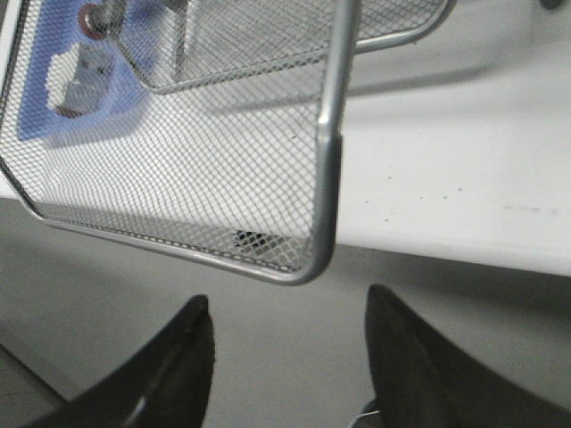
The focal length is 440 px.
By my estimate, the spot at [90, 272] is 1.472 m from the camera.
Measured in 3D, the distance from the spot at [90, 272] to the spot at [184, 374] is 1.535 m.
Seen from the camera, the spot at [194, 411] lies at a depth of 0.089 m.
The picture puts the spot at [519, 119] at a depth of 0.200 m.
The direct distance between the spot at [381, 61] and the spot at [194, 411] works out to 0.218 m.
